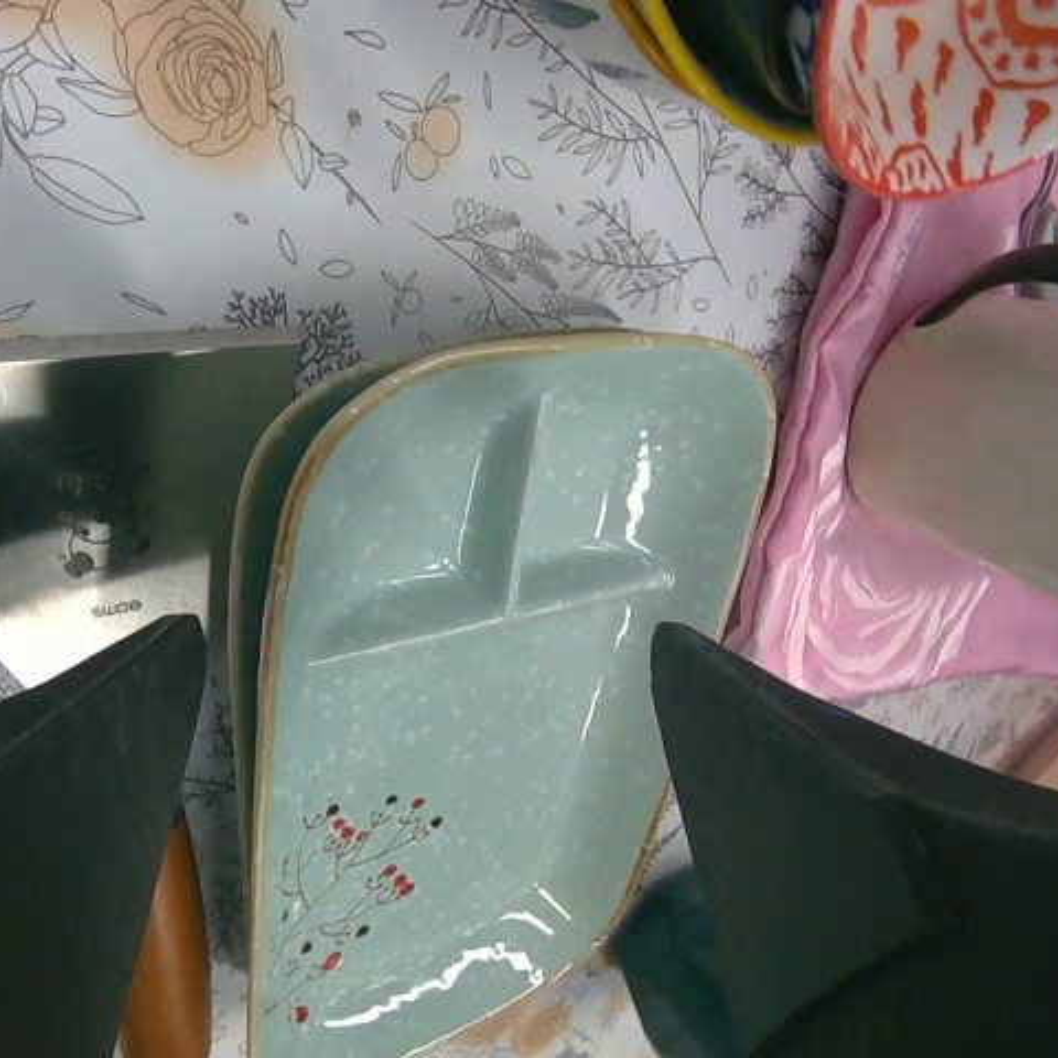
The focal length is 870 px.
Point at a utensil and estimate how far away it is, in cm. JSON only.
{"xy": [56, 474], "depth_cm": 17.0}
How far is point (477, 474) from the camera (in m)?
0.19
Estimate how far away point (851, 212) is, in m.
0.25
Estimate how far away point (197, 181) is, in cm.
16.5
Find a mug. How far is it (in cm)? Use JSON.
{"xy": [1006, 408], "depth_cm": 25.1}
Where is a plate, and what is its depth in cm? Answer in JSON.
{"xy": [525, 501], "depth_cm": 19.6}
